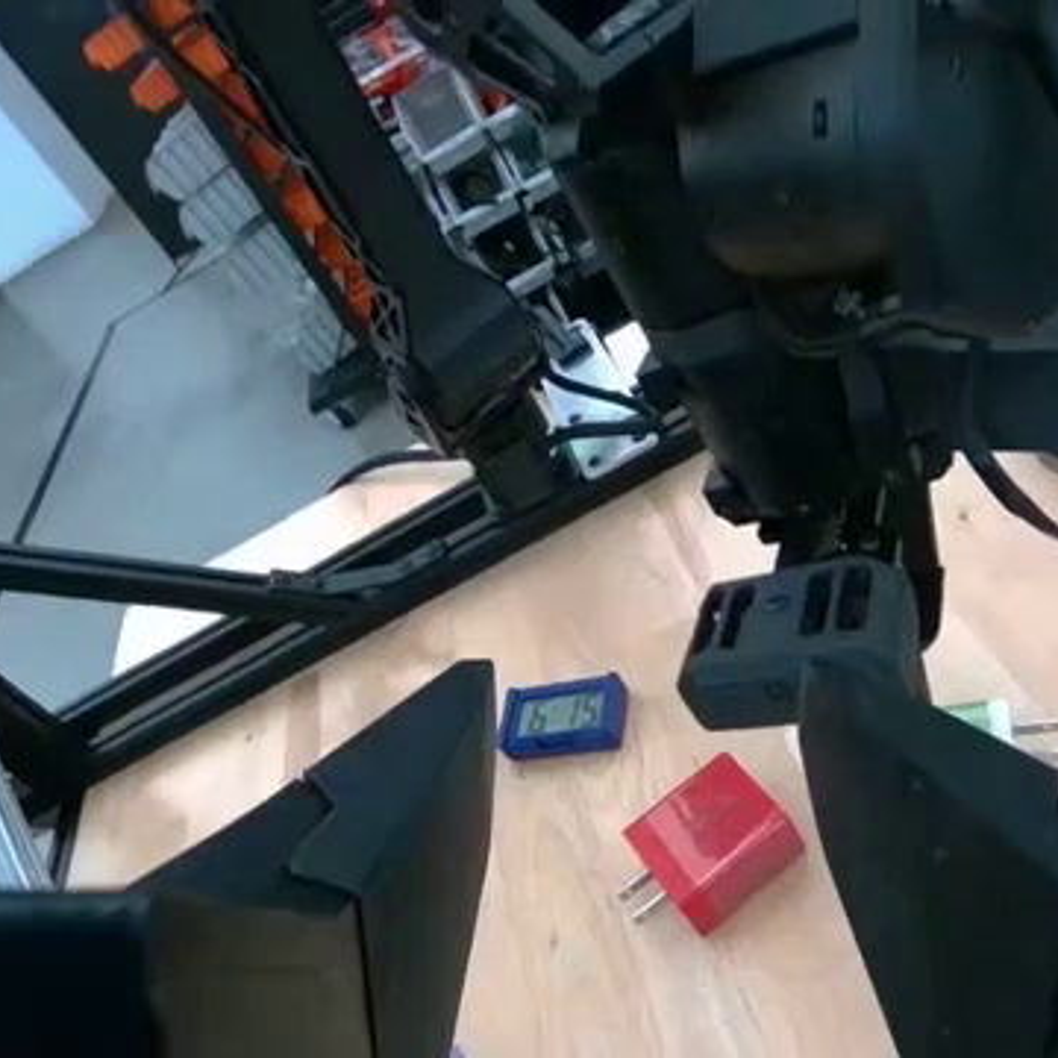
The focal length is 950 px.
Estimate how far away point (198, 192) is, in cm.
244.5
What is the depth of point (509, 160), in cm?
204.3
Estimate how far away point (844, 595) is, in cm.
23.1
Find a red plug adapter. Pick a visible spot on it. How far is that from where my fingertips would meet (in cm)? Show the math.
Where the fingertips would meet: at (646, 694), depth ≈ 10.9 cm
Red plug adapter: at (715, 839), depth ≈ 36.9 cm
Forward = object depth - fingertip depth = 36.9 - 10.9 = 26.0 cm
Right of the fingertips ≈ 5.2 cm
Down from the fingertips ≈ 10.1 cm
Distance = √(forward² + right² + down²) = √(26.0² + 5.2² + 10.1²) = 28.4 cm
